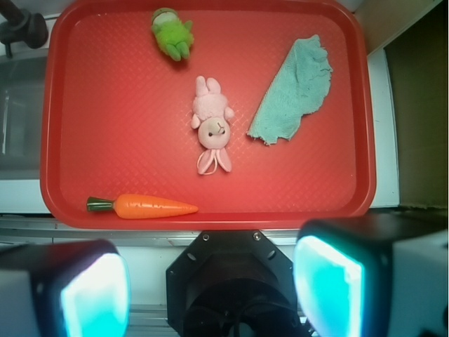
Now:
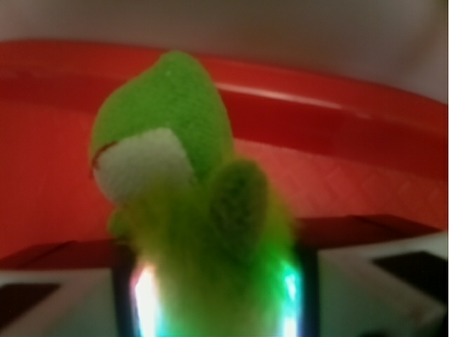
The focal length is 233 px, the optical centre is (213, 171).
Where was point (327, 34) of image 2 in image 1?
out of view
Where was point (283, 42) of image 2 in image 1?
out of view
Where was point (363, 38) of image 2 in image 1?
out of view
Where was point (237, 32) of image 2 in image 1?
out of view
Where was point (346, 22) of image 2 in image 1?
out of view
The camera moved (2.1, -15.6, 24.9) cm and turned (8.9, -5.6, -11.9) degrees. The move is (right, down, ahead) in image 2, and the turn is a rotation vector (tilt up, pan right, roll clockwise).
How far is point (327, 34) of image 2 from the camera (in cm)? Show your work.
Match in image 1: out of view, so can't triangulate
Estimated depth: about 8.1 cm
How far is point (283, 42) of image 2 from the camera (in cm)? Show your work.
Match in image 1: out of view, so can't triangulate
Estimated depth: about 8.1 cm
